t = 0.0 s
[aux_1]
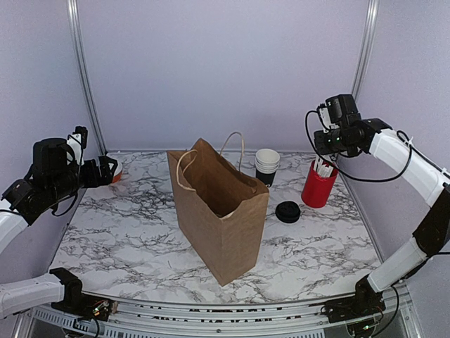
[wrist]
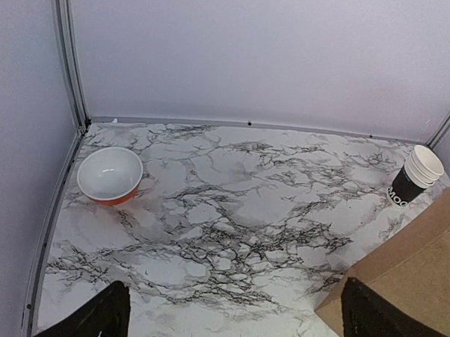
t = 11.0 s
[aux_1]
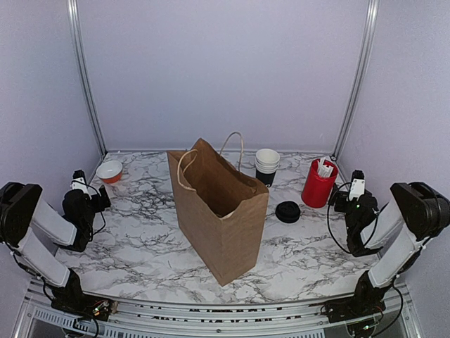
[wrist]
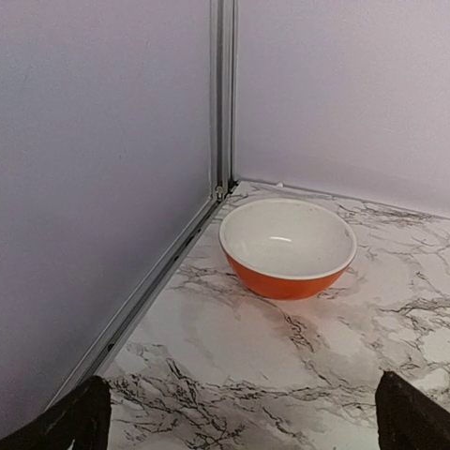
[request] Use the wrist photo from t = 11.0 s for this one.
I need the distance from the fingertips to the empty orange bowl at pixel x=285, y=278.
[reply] ~13.4 centimetres.
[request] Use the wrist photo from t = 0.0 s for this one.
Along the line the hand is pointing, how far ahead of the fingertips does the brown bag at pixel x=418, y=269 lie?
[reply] ~5.7 centimetres.
